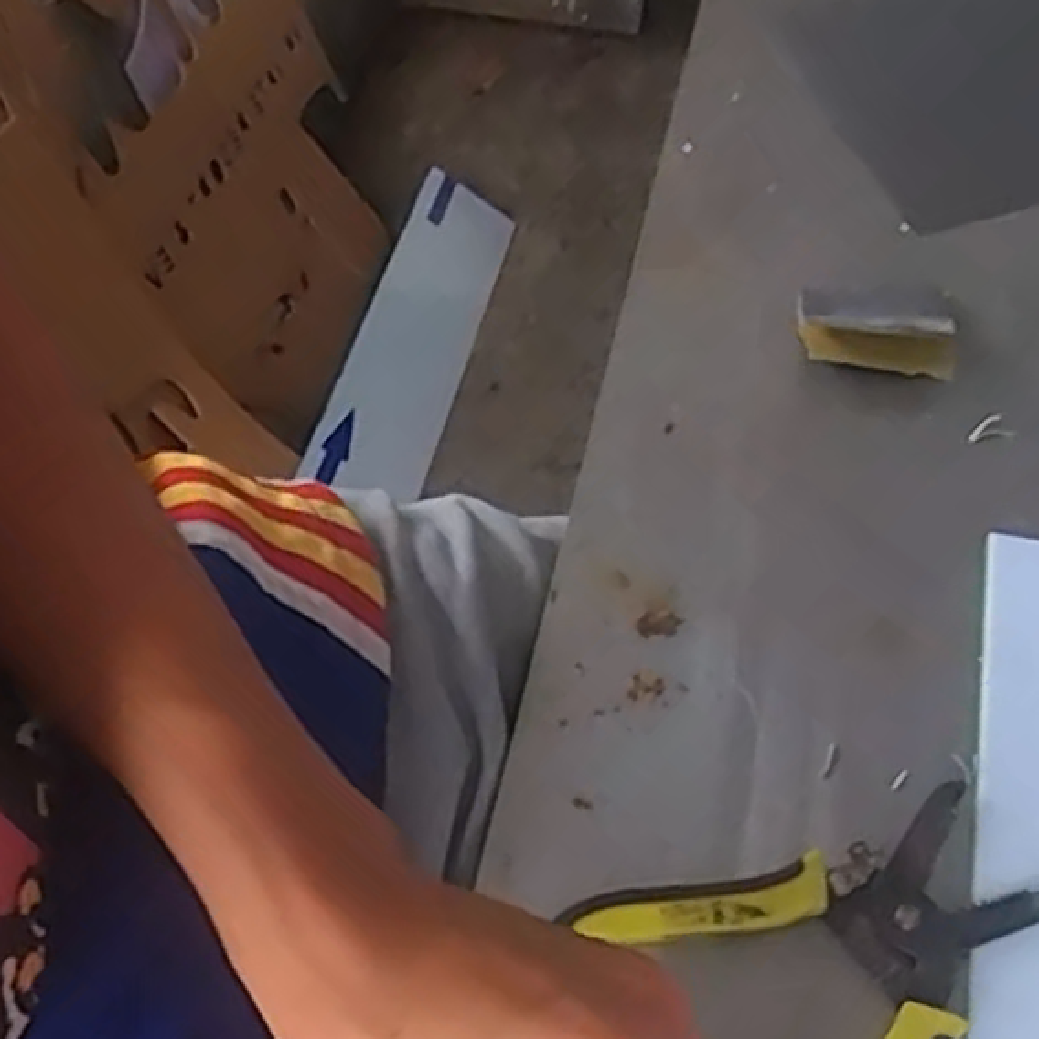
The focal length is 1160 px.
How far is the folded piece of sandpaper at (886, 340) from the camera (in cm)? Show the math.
Opposite edges: (795, 319), (956, 337)
True span ≈ 7.3 cm
Span in the image = √((956 - 795)² + (337 - 319)²) = 162 px
Depth = focal length · true span / span in the image = 1160 · 7.3 / 162 = 52.3 cm
